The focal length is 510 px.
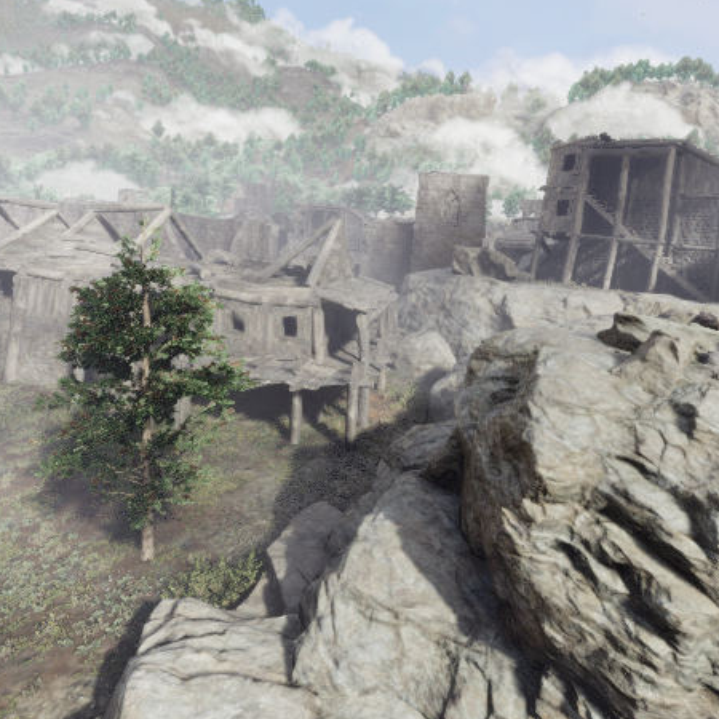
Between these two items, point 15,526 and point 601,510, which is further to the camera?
point 15,526

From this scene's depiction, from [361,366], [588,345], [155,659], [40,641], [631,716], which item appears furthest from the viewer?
[361,366]

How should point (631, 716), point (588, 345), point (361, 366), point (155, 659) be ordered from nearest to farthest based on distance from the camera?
point (631, 716)
point (155, 659)
point (588, 345)
point (361, 366)

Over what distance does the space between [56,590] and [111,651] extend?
2.39 meters

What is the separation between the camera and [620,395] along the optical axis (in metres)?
7.68

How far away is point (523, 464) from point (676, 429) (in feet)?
6.88

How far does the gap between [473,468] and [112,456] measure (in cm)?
1417

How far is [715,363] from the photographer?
28.7 ft

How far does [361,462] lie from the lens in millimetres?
18778

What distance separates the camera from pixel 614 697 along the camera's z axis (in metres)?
6.69

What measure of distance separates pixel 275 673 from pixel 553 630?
4420mm

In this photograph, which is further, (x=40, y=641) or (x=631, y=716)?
(x=40, y=641)

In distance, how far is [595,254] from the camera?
105 feet

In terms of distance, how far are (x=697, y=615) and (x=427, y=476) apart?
5.55 metres

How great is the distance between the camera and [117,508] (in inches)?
601

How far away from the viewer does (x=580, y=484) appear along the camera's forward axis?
23.4 feet

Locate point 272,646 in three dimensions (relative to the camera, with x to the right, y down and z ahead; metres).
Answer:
(-1.46, 4.74, 9.23)

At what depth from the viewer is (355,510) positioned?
44.7ft

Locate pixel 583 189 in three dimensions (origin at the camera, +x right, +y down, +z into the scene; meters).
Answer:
(13.68, -10.44, 29.98)

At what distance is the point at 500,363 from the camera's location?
10257 mm

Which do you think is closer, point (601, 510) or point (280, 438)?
point (601, 510)

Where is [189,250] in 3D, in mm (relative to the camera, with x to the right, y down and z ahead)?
(-17890, -11730, 53018)

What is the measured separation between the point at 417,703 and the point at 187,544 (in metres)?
8.10
